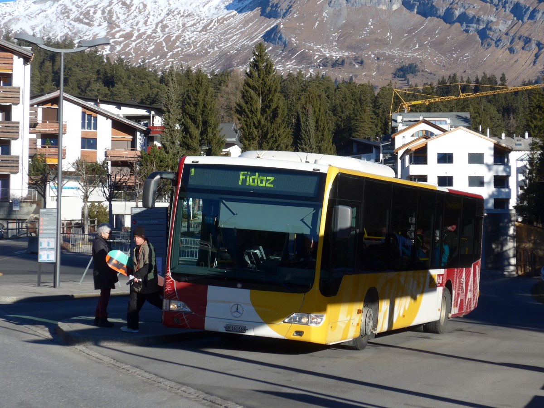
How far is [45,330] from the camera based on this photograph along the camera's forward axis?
38.9 ft

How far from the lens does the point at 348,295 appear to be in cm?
1009

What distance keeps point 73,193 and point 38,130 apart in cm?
1056

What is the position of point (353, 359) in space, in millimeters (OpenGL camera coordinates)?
(1186, -2262, -10250)

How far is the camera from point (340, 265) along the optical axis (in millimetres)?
9883

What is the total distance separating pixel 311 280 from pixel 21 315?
23.9 feet

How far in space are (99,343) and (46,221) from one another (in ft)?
33.3

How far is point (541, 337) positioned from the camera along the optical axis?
47.2 feet

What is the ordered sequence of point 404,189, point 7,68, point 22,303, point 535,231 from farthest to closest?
point 7,68, point 535,231, point 22,303, point 404,189

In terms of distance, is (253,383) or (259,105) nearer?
(253,383)

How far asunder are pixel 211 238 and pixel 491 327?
8567 mm

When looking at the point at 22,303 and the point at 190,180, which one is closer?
the point at 190,180

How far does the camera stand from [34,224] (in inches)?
1980

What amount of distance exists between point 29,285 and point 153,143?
6036 cm

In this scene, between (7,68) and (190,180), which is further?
(7,68)

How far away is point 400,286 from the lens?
12.0 m

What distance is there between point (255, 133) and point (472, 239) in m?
52.0

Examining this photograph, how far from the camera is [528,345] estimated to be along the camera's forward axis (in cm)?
1295

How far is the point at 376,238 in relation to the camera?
11.1 m

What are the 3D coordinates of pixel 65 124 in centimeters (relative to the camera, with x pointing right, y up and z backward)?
(-1997, 771, -6819)

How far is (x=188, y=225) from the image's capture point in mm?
9984

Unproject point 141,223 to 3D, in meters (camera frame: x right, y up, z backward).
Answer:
(-3.16, -0.48, -17.08)

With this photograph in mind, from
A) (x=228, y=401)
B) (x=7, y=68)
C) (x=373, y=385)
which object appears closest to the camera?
(x=228, y=401)
